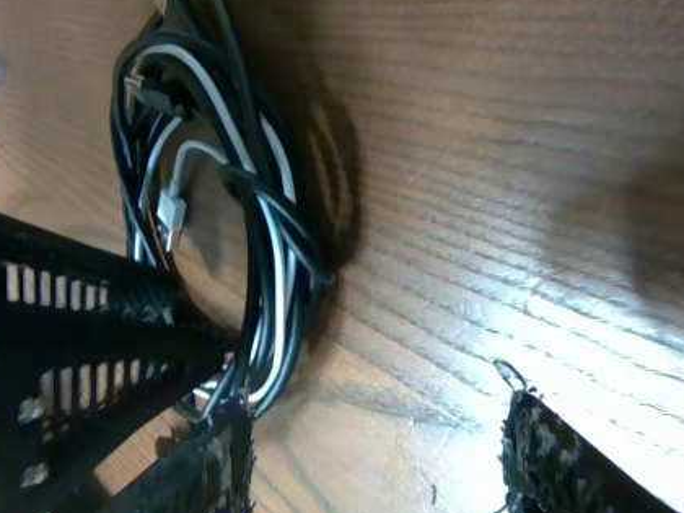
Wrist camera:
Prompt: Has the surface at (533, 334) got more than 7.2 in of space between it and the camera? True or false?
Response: false

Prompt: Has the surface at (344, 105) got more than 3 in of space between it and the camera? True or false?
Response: true

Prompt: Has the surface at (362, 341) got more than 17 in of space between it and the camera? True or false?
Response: false

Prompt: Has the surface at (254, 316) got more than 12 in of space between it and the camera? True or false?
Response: false

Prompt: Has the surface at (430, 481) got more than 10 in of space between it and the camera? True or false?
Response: false

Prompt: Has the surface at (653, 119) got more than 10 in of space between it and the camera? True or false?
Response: false

